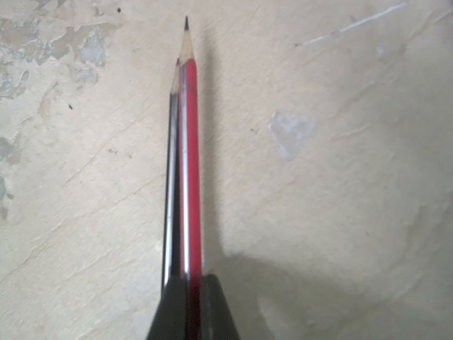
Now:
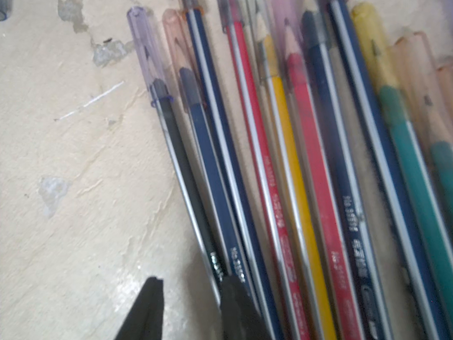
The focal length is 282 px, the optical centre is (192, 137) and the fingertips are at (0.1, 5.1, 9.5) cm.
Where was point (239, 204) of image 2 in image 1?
out of view
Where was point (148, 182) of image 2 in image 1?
out of view
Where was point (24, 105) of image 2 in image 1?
[250, 25]
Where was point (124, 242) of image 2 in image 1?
[411, 209]
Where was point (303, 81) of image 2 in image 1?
out of view
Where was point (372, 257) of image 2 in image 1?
out of view
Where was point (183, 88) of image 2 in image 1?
out of view
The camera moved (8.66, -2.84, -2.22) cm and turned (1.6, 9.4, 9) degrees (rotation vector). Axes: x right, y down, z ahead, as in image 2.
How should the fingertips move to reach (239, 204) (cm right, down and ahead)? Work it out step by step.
Match in image 1: out of view, so can't triangulate
Depth ≈ 10.7 cm
Right of the camera = (x − centre x) × depth ÷ focal length = (239 − 192) × 10.7 ÷ 282 = 1.8 cm
Down from the camera = (y − centre y) × depth ÷ focal length = (204 − 137) × 10.7 ÷ 282 = 2.5 cm
Offset = (right, down, depth) − fingertips = (1.8, 2.5, 10.7) − (0.1, 5.1, 9.5) = (1.7, -2.6, 1.2) cm
Would the fingertips close on that exact spot? no
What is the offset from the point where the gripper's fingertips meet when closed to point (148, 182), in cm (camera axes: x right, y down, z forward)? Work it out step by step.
Match in image 1: out of view, so can't triangulate
Depth ≈ 12.5 cm
Right of the camera = (x − centre x) × depth ÷ focal length = (148 − 192) × 12.5 ÷ 282 = -2.0 cm
Down from the camera = (y − centre y) × depth ÷ focal length = (182 − 137) × 12.5 ÷ 282 = 2.0 cm
Offset = (right, down, depth) − fingertips = (-2.0, 2.0, 12.5) − (0.1, 5.1, 9.5) = (-2.1, -3.1, 3.0) cm
Would the fingertips close on that exact spot? no
